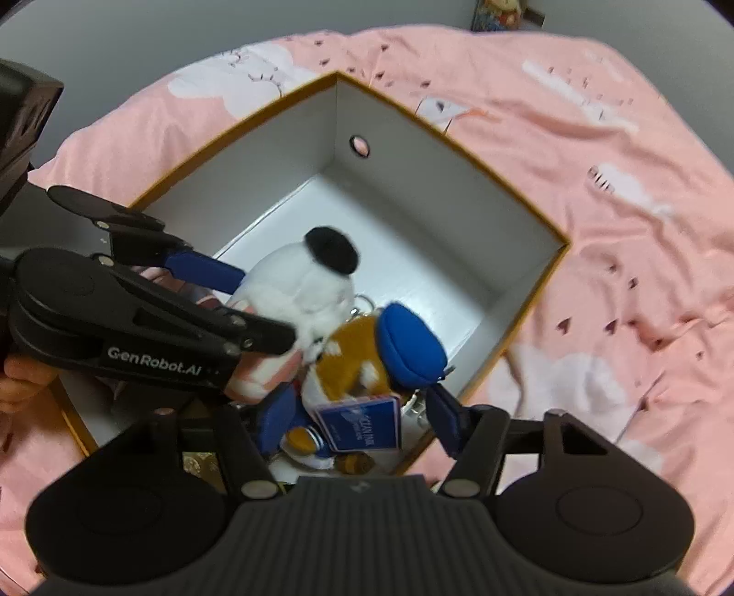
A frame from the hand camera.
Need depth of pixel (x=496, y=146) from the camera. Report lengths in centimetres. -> 33.7
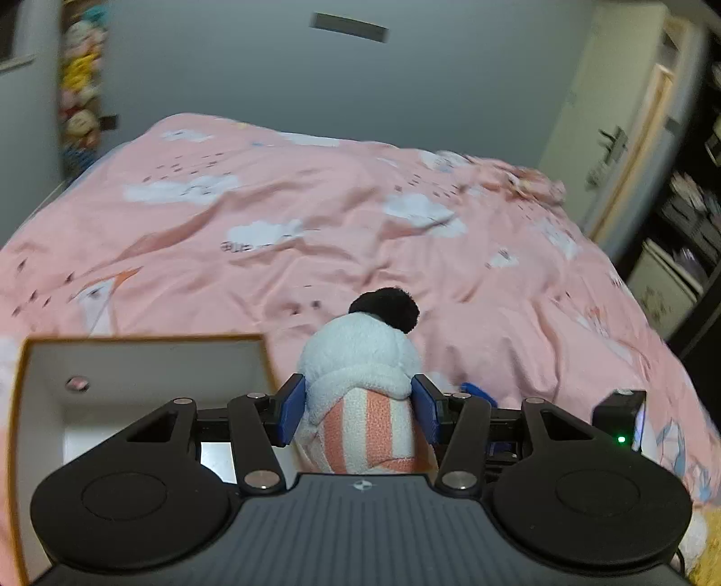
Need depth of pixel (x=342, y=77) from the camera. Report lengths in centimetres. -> 154.3
